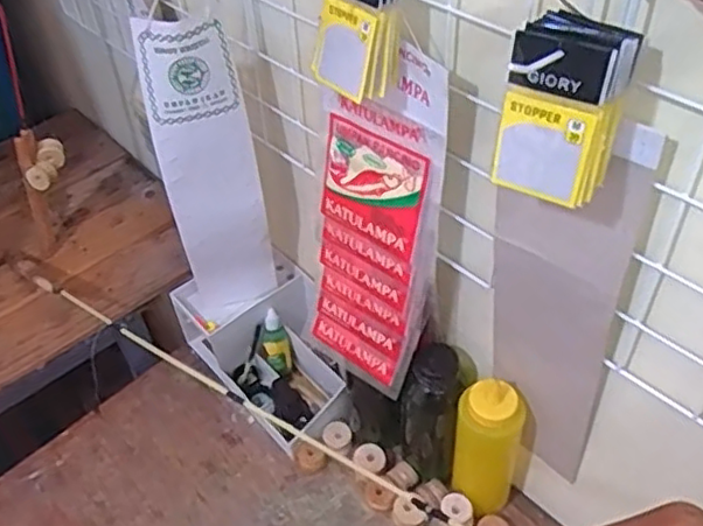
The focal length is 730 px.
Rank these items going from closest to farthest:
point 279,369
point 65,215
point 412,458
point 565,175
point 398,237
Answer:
point 565,175, point 398,237, point 412,458, point 279,369, point 65,215

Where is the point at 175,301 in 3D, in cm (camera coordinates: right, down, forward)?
(-21.6, 4.7, 88.9)

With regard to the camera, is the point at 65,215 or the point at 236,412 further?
the point at 65,215

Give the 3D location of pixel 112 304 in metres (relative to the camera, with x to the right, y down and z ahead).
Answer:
(-0.301, 0.053, 0.906)

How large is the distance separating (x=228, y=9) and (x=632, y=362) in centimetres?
47.0

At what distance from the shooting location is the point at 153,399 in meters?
0.899

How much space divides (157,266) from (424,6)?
0.553 meters

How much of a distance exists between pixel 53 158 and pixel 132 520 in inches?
17.50

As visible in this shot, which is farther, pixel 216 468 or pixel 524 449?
pixel 216 468

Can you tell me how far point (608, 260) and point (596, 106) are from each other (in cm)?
14.1

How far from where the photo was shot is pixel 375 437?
81.7 cm

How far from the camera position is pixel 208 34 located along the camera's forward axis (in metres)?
0.616

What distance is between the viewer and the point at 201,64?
62.5cm

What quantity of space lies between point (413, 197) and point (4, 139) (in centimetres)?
81.2

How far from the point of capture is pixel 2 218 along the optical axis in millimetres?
1009

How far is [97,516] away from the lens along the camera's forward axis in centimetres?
80.3

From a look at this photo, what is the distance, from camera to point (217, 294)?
0.887 m

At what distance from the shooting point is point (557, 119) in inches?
15.67

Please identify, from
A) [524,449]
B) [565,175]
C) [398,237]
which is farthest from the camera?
[524,449]

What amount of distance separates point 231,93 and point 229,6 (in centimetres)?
9.0

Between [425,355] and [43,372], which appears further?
[43,372]

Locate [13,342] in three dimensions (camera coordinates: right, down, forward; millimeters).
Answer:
(-407, 96, 861)

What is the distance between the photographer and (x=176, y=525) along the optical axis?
795 mm
